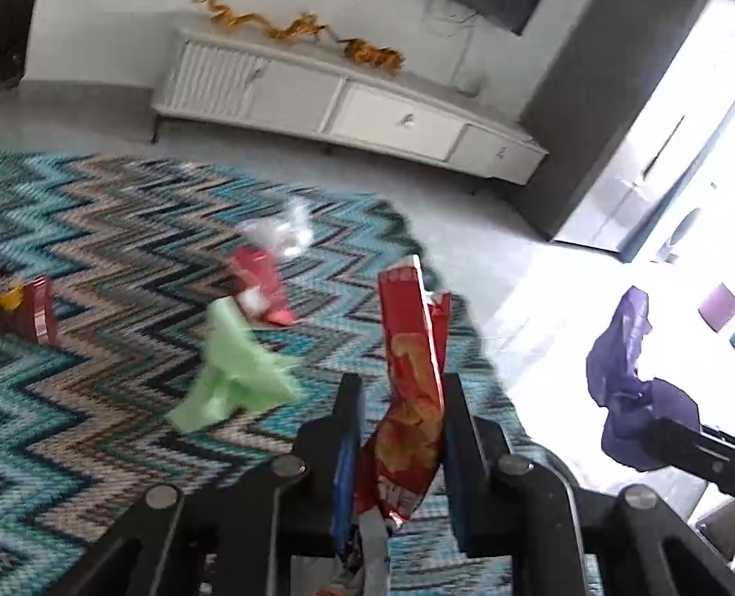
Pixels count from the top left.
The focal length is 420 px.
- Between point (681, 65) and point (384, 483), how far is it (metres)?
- My estimate is 2.210 m.
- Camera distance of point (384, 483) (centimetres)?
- Its depth is about 9.9 cm.
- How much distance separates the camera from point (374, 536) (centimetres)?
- Close to 9.0 cm.
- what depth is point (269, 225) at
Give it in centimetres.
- Looks like 34.0 cm.
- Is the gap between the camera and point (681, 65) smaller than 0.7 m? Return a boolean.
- false
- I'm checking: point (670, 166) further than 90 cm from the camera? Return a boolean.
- true
